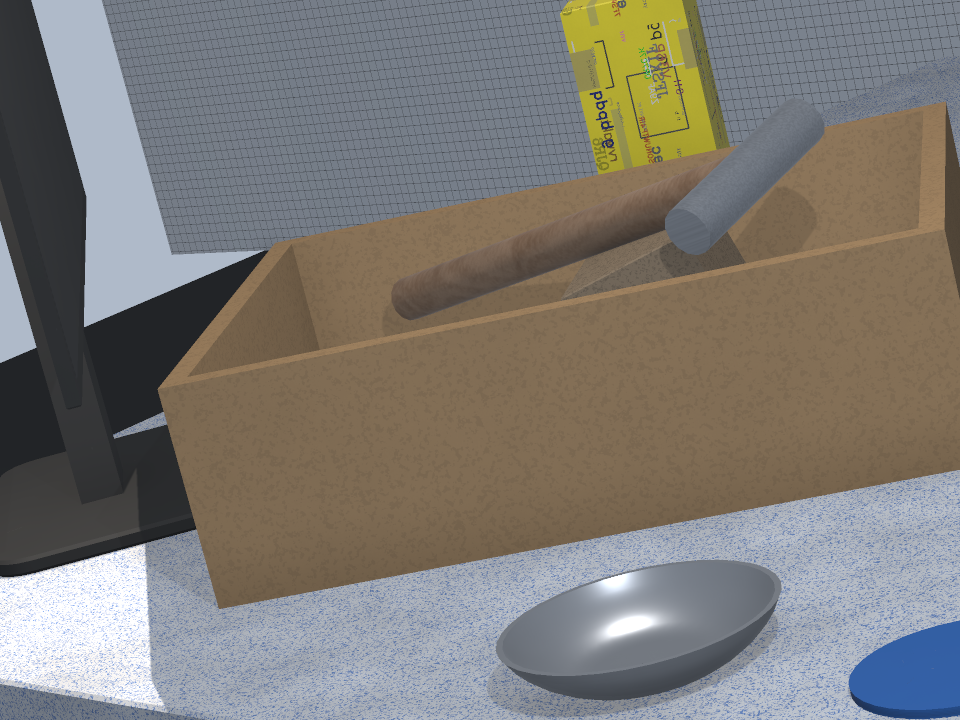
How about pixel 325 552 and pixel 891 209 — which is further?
pixel 891 209

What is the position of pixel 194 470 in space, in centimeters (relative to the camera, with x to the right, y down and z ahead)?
(-14.4, 5.6, 164.8)

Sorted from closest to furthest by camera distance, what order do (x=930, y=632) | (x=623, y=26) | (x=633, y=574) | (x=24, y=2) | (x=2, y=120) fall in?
(x=930, y=632) < (x=633, y=574) < (x=2, y=120) < (x=623, y=26) < (x=24, y=2)

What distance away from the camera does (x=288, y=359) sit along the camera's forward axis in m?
1.631

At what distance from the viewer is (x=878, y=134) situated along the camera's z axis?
1843 millimetres

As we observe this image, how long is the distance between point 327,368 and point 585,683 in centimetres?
30.9

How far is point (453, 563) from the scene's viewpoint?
1643mm

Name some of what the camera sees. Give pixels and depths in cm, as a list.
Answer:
- bowl (641, 629): 146.4 cm
- hammer (627, 218): 169.8 cm

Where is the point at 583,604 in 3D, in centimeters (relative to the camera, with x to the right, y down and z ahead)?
(4.7, 11.1, 147.3)

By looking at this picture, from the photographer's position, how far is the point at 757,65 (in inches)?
238.64

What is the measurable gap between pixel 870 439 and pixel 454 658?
24.2 cm

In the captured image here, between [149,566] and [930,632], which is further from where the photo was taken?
[149,566]

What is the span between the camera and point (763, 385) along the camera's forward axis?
1594 millimetres

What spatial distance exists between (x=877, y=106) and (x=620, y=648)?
110.7 centimetres

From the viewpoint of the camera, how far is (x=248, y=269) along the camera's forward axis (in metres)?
6.977

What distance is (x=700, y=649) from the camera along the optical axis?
1362mm

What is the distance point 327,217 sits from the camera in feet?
22.851

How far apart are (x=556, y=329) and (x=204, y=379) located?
7.10 inches
